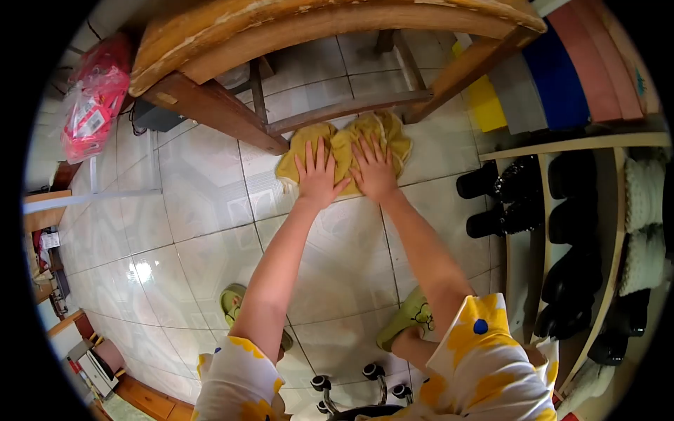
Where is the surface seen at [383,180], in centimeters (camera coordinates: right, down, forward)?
(6.7, -6.4, 46.1)

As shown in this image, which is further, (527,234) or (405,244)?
(527,234)

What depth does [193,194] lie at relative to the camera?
0.47 meters

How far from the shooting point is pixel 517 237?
41.8cm

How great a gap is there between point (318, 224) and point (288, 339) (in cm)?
34.7

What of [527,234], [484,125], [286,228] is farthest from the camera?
[484,125]

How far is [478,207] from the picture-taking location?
1.698 ft

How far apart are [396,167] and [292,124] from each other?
0.26 m

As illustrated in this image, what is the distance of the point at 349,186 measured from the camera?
1.561ft

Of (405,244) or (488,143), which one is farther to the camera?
(488,143)

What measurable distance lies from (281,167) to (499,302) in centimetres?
47.3

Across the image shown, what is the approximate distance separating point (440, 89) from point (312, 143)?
294 millimetres

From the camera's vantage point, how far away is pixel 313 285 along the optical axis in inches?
20.16

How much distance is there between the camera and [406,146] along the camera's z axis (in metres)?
0.48

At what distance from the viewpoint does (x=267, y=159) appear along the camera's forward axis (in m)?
0.48

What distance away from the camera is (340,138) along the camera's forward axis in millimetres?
427

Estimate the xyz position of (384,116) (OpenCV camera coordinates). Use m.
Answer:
(0.075, -0.217, 0.464)

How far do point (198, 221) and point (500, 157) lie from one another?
2.562 ft

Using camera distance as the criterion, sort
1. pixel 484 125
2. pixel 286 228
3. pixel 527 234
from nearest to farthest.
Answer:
1. pixel 286 228
2. pixel 527 234
3. pixel 484 125

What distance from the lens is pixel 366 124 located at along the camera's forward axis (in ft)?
1.51

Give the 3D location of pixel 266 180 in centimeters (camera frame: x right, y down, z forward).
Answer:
(-20.3, -7.2, 48.2)

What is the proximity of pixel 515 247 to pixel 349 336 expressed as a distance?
1.666 ft

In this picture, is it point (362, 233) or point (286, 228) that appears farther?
point (362, 233)
